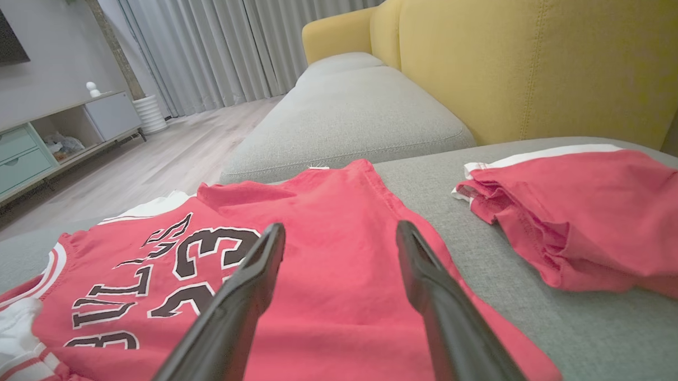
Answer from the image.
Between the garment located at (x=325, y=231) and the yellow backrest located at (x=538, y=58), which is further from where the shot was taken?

yellow backrest

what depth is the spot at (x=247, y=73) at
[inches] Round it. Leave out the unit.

135

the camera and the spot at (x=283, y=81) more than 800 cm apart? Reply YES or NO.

NO

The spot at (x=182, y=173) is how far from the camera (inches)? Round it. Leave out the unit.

65

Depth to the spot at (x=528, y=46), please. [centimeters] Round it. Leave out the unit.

45

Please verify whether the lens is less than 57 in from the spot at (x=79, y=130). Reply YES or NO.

NO

